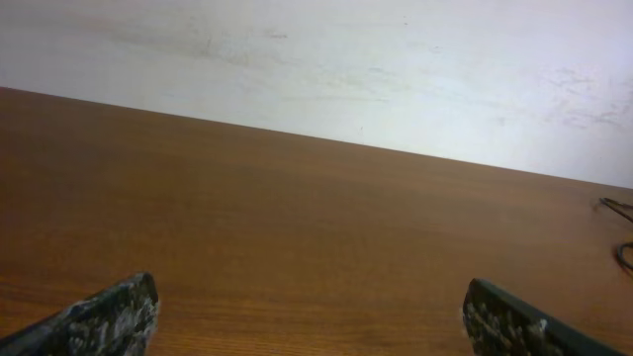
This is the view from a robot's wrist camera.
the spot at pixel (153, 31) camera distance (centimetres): 53.1
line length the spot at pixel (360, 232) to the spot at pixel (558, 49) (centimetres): 49.8
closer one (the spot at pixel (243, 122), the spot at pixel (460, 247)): spot at pixel (460, 247)
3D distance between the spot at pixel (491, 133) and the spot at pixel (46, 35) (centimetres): 81.7
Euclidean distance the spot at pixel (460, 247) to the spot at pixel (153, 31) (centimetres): 57.9
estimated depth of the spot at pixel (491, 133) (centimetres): 63.5
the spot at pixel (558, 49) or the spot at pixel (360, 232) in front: spot at pixel (360, 232)
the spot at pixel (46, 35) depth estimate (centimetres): 53.0
